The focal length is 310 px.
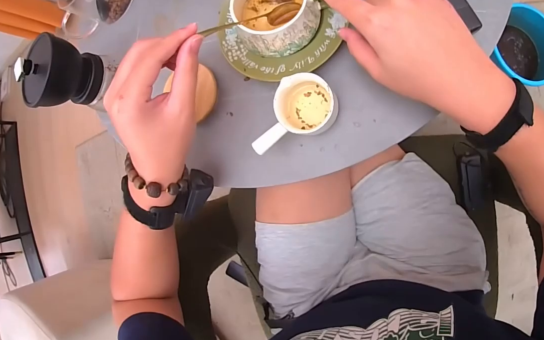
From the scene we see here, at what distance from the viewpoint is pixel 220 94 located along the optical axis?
1.292 ft

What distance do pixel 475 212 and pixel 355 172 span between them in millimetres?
268

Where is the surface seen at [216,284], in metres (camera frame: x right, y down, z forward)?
(-0.236, 0.457, 1.173)

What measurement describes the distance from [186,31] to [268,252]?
14.03 inches

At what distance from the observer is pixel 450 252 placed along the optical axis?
1.404 feet

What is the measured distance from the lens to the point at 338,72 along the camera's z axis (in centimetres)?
33.6

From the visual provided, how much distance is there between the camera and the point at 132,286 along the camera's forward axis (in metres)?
0.35

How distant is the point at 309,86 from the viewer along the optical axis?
13.47 inches

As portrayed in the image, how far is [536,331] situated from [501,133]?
0.693 ft

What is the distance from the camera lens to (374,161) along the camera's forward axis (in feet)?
1.65

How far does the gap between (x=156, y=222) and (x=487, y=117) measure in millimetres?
332

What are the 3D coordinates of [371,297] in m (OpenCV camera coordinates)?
(0.133, 0.180, 0.388)

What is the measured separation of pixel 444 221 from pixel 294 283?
27.4 centimetres

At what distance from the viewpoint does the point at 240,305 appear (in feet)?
3.82

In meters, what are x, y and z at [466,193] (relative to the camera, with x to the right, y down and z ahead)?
(0.369, 0.048, 0.506)

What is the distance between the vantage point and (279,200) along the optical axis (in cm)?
45.1

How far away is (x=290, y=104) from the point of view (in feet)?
1.10

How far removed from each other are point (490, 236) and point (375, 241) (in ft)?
0.91
